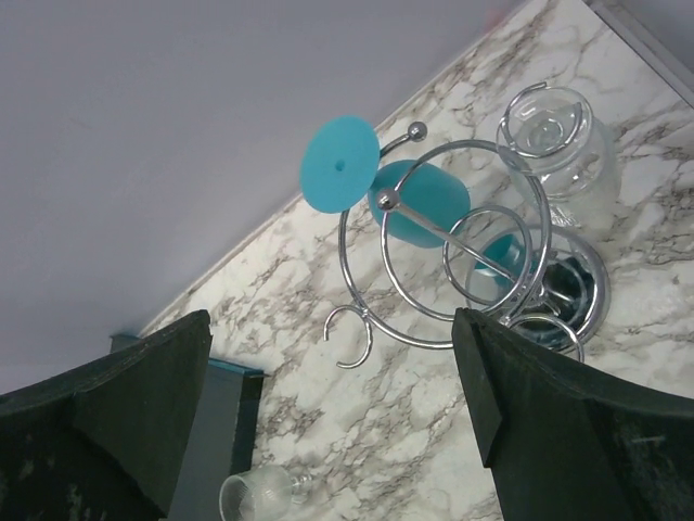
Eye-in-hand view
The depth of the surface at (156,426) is 11 cm.
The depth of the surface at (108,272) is 74 cm.
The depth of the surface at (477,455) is 48 cm.
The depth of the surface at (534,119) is 26 cm.
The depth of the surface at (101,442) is 8 cm.
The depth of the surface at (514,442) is 10 cm.
